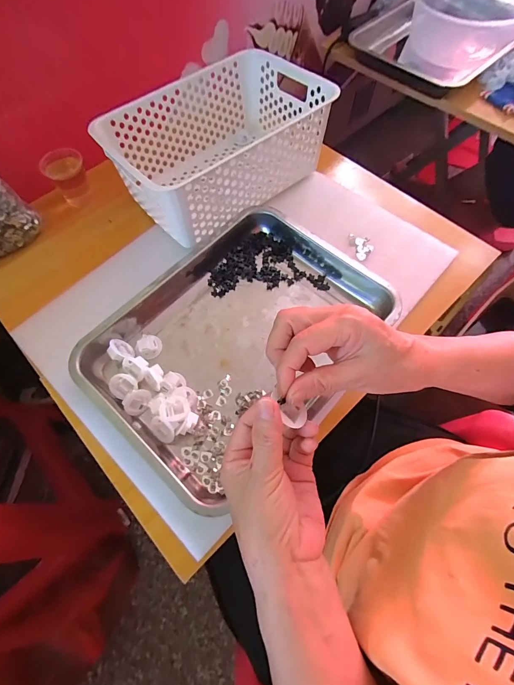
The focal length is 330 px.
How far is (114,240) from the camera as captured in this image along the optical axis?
61.1cm

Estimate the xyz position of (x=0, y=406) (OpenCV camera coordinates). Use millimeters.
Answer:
(-588, 146, 727)

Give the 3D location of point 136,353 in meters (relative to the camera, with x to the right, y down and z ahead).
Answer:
(-0.162, 0.015, 0.433)

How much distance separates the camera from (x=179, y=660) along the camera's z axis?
2.440 feet

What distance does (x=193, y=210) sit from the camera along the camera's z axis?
457mm

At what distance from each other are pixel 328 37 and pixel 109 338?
0.798 m

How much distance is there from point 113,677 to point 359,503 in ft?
2.836

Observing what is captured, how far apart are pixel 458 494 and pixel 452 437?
0.787ft

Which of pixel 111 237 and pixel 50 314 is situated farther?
pixel 111 237

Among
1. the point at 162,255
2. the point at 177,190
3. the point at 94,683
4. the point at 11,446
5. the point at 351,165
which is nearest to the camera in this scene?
the point at 177,190

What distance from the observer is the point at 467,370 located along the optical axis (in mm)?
282

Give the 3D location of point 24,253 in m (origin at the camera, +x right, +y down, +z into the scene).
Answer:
(-0.389, -0.148, 0.539)

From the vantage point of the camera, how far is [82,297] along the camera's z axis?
0.464 meters

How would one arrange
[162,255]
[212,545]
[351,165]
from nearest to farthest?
1. [212,545]
2. [162,255]
3. [351,165]

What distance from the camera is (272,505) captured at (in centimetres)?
22.8

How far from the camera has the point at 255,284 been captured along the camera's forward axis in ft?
1.607

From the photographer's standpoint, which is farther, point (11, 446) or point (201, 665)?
point (11, 446)

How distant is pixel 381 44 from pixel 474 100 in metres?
0.248

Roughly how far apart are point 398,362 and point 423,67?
0.810 metres

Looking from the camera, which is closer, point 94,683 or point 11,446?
point 94,683

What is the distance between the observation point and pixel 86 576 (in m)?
0.710

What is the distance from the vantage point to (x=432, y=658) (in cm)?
18.2

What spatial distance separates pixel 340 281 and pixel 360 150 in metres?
1.121
